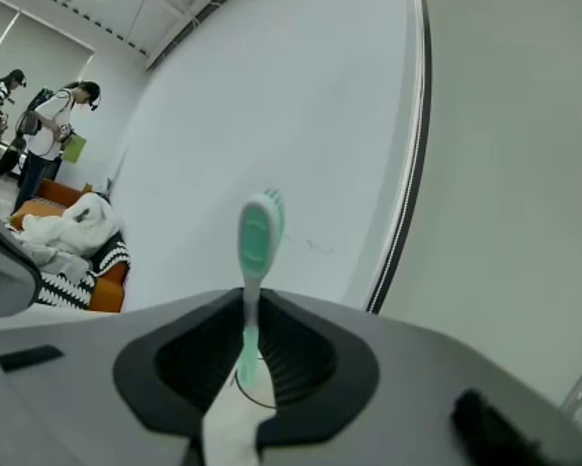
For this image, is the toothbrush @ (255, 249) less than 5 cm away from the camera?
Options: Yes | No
No

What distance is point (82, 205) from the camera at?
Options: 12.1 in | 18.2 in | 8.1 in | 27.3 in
27.3 in

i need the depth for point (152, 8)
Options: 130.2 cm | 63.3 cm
130.2 cm

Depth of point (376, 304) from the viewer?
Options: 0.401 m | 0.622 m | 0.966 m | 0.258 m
0.401 m

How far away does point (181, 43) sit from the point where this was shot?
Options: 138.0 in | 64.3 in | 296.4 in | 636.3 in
64.3 in

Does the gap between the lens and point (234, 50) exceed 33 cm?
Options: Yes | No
Yes

